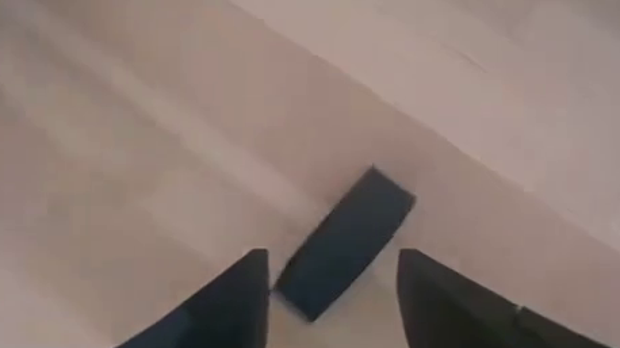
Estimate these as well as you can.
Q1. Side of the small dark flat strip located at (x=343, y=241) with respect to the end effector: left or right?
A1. right

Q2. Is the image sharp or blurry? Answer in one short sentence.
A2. The image is somewhat blurry and low in detail.

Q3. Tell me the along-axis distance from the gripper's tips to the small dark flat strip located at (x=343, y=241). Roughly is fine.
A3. approx. 5 centimetres

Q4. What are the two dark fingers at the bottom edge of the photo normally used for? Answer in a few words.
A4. gripping and picking up objects

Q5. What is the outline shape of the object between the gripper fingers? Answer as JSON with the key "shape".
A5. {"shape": "rectangle"}

